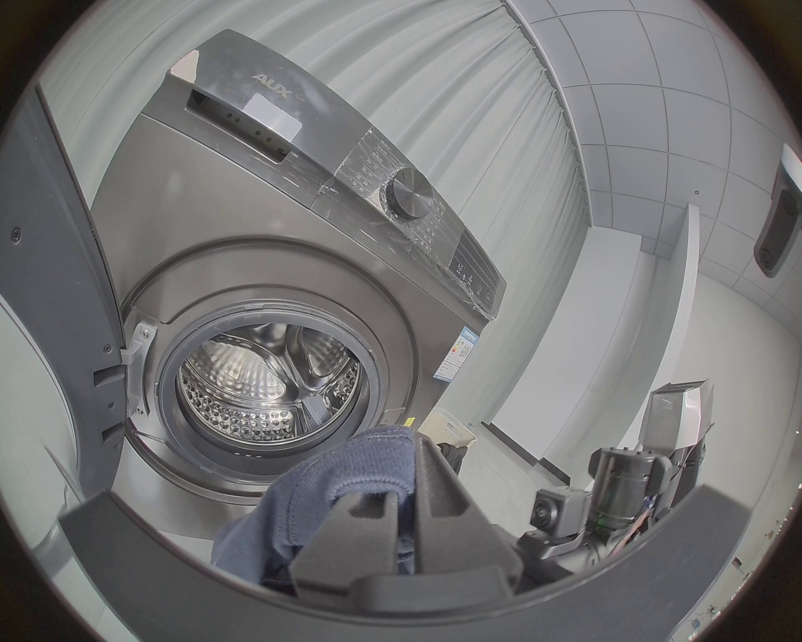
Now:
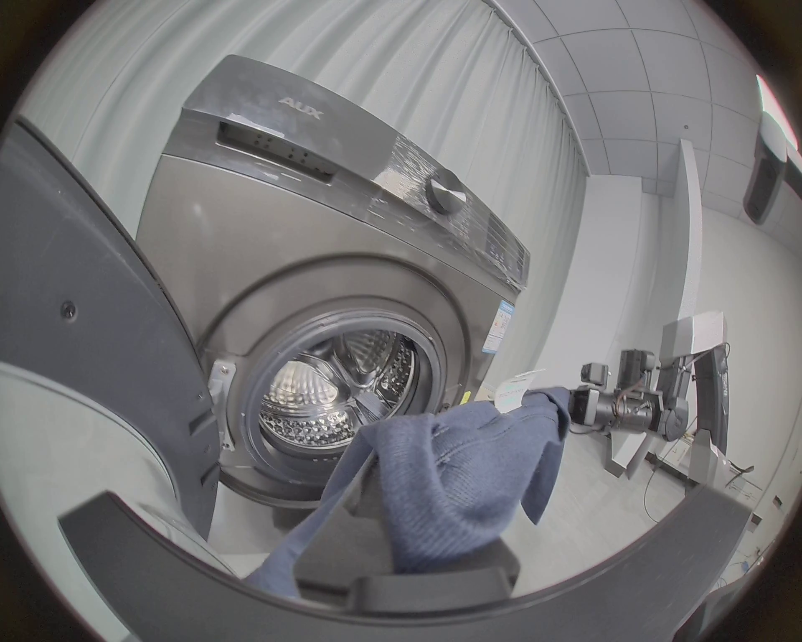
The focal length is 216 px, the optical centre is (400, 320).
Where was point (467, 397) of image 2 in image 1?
[410, 423]
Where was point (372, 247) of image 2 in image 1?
[313, 236]
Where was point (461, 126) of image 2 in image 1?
[471, 152]
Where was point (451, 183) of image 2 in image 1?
[419, 187]
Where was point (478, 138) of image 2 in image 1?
[486, 167]
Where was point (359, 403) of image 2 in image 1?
[304, 406]
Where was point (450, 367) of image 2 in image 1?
[394, 387]
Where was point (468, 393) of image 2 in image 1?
[411, 419]
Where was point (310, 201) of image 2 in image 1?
[255, 177]
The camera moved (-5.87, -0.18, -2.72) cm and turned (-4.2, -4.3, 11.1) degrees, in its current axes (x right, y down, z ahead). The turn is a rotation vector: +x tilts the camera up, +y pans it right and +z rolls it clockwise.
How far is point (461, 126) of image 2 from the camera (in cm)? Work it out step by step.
In image 1: (471, 152)
Lens distortion: too large to triangulate
Estimated depth ≈ 78.9 cm
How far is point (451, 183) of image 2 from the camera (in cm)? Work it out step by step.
In image 1: (419, 187)
Lens distortion: too large to triangulate
Estimated depth ≈ 24.2 cm
